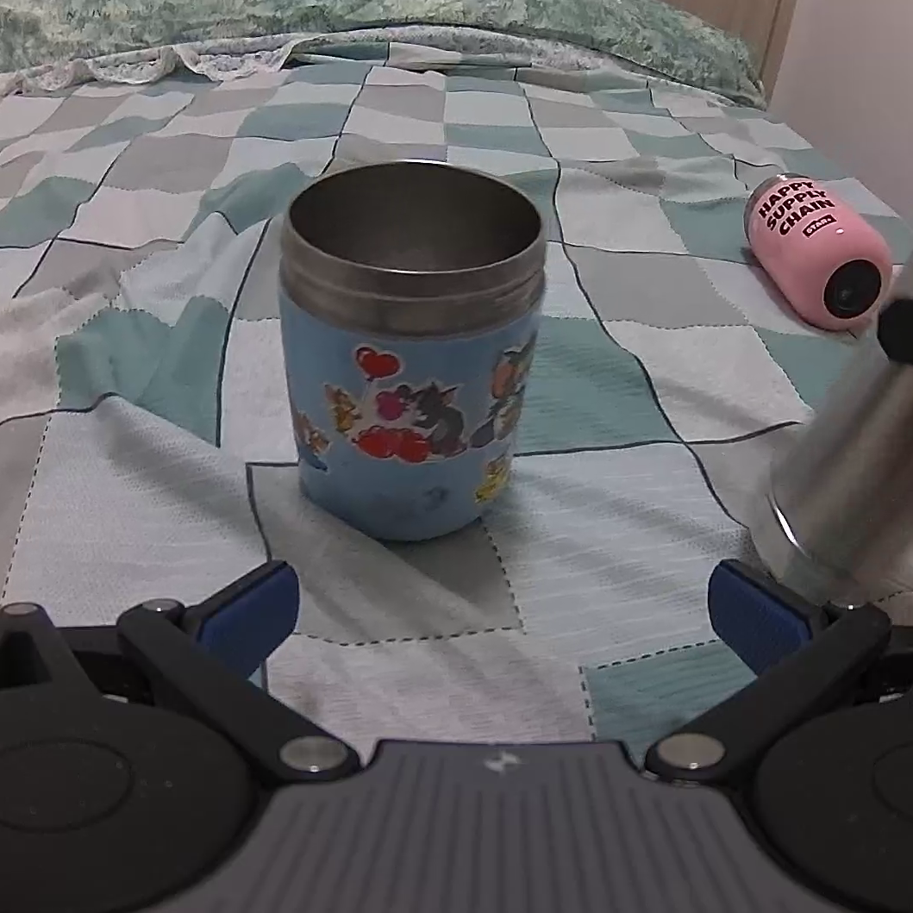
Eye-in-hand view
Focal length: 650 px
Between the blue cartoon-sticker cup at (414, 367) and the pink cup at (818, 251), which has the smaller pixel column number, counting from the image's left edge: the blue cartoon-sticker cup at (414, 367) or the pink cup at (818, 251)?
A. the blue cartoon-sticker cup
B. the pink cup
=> A
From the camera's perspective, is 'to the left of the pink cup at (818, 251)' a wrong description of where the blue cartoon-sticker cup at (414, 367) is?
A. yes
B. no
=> B
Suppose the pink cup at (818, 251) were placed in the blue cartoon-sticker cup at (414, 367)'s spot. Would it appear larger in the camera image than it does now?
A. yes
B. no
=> A
